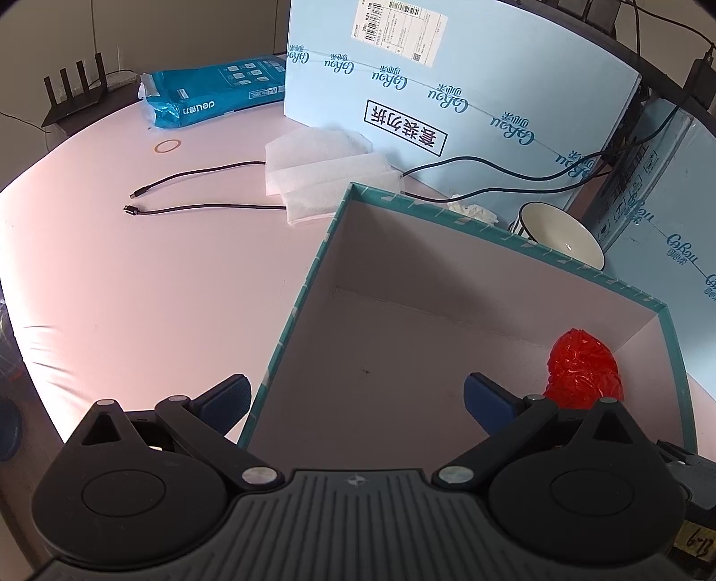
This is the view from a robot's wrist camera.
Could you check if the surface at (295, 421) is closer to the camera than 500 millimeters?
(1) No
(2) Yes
2
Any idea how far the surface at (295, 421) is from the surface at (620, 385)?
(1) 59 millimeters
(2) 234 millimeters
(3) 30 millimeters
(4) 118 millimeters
2
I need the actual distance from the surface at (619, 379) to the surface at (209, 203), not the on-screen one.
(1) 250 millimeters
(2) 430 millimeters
2
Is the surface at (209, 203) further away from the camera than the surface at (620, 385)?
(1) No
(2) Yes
2
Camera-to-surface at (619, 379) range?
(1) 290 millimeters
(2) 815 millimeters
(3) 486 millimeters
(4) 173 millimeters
4
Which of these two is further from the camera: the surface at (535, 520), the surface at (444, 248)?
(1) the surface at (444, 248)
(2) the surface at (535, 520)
1
